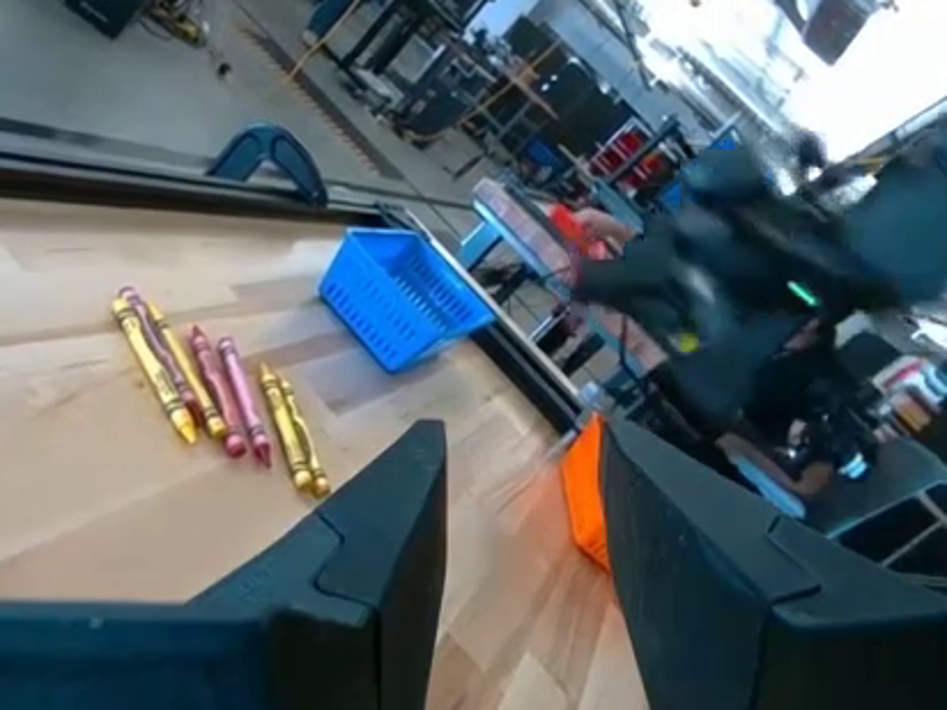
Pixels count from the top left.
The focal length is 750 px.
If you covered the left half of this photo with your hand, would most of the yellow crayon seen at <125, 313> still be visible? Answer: no
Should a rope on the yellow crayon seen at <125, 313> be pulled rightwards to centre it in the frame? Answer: yes
